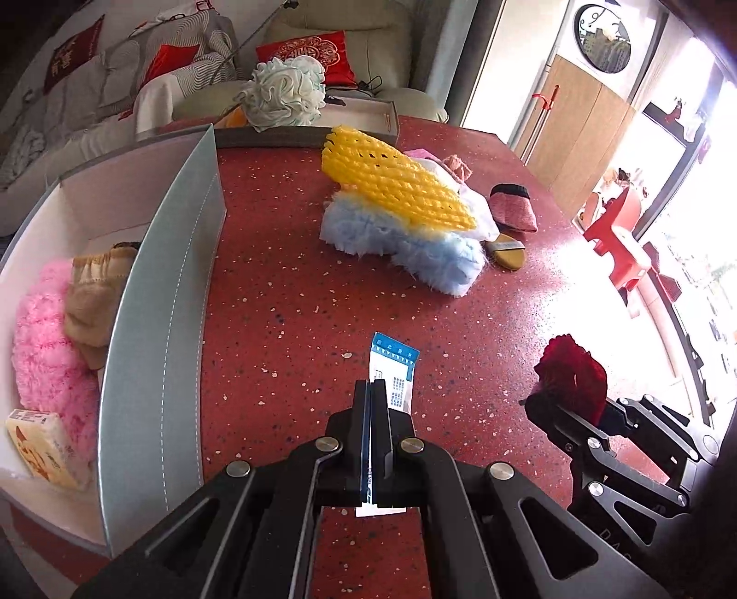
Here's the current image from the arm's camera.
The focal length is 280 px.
(1) Along the viewing direction, how far away is point (203, 219)?
Solution: Point (203, 219) is at a depth of 7 inches.
(2) How far back from the lens is point (274, 212)?
Solution: In camera coordinates, point (274, 212) has a depth of 10 inches.
(3) Could you estimate how far point (474, 293) is from the camera?
Solution: The distance from the camera to point (474, 293) is 9 inches.
